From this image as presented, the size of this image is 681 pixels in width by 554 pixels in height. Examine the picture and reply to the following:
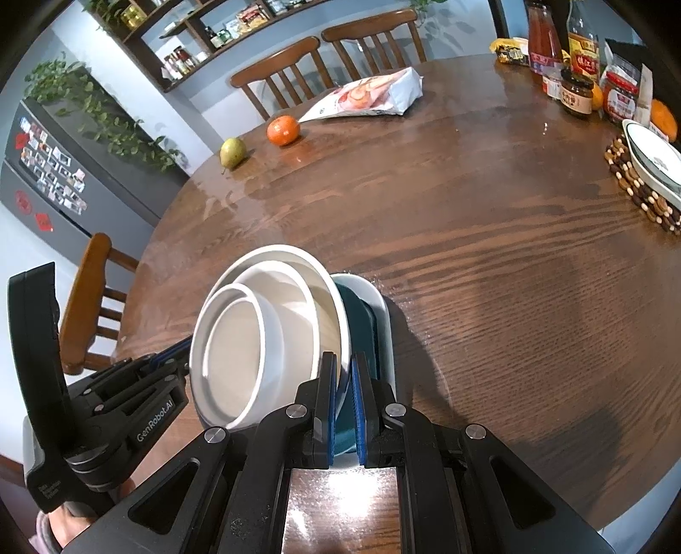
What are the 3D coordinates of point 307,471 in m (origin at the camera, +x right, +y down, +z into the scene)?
(-0.024, 0.141, 0.170)

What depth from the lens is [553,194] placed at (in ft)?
0.60

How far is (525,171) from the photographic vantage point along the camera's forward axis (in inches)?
8.18

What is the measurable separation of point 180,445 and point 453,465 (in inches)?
11.85

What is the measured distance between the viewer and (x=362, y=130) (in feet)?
1.15

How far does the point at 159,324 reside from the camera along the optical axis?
339 millimetres

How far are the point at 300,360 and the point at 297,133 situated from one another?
1.409 ft

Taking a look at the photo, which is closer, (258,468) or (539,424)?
(258,468)

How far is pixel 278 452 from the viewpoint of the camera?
0.193ft

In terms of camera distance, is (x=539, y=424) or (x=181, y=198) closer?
(x=539, y=424)

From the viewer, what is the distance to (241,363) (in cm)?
15.7

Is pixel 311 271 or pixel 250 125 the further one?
pixel 250 125

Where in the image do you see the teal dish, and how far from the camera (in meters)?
[362, 323], 0.161 meters

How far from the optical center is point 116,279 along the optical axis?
2.753 feet

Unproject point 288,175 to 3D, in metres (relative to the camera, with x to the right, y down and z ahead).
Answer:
(-0.075, -0.175, 0.365)

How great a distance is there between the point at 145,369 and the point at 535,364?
0.905ft

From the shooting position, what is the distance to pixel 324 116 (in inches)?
15.48

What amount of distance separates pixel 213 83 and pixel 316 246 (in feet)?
4.61
